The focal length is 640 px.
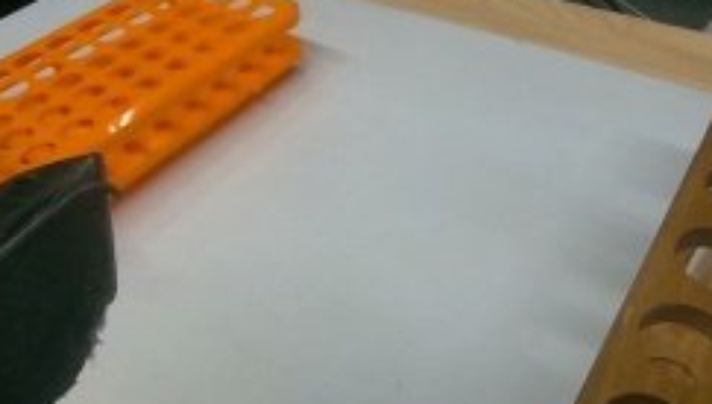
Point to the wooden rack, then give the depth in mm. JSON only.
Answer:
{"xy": [687, 364], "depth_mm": 159}

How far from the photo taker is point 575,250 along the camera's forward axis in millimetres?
288

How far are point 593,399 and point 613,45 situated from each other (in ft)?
1.125

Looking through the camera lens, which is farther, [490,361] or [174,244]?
[174,244]

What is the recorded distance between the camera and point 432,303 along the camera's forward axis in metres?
0.278

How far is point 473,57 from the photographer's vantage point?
0.406 metres

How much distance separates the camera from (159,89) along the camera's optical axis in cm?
33.7

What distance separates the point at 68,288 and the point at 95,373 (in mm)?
225

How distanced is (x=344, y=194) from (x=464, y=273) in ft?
0.256

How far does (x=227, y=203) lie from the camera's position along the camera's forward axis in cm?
33.6

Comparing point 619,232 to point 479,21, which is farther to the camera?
point 479,21

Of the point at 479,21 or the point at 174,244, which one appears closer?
the point at 174,244

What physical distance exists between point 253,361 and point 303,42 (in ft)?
0.817

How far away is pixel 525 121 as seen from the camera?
0.355 m

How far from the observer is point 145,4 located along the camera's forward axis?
1.349 ft

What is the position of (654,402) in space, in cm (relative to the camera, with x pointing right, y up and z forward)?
(6.8, -4.6, 15.0)

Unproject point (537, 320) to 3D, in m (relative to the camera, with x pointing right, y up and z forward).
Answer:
(0.074, -0.048, 0.266)

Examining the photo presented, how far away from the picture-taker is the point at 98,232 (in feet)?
0.249
